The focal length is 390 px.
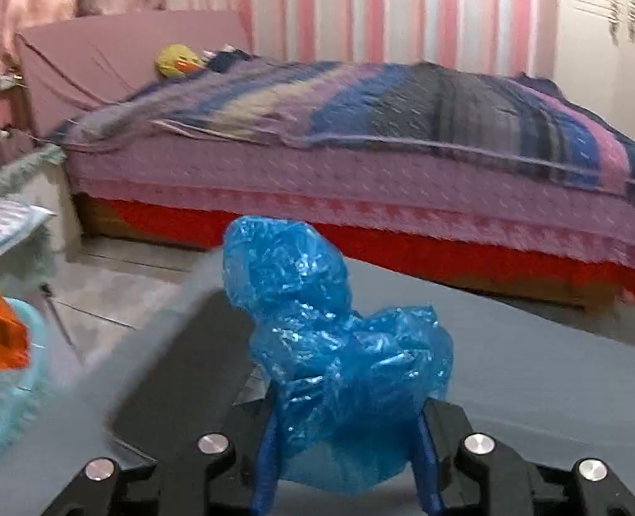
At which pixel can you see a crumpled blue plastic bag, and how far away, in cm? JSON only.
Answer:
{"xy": [337, 342], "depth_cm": 9.7}

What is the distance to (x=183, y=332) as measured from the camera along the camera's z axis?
0.27 m

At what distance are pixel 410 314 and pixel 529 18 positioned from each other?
2922mm

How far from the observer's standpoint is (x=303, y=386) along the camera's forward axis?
0.299 ft

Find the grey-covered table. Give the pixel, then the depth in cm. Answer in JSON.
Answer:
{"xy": [595, 424], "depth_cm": 18.3}

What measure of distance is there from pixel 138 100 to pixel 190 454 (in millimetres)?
1739

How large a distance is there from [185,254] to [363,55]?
6.792ft

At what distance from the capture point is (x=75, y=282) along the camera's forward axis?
4.052 ft

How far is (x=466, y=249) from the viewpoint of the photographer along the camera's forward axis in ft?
3.15

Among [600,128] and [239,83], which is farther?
[239,83]

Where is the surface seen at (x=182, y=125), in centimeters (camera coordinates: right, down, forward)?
(-40.9, -39.7, 106.7)

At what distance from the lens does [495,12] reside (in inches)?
82.16

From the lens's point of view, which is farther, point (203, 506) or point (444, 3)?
point (444, 3)

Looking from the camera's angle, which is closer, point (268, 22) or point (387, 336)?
point (387, 336)

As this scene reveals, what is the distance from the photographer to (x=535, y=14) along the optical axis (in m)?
1.98

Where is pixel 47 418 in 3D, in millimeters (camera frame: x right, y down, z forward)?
(-202, 115, 217)

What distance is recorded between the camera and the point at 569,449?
0.574ft

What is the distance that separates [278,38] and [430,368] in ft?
10.30

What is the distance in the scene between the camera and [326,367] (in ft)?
0.30
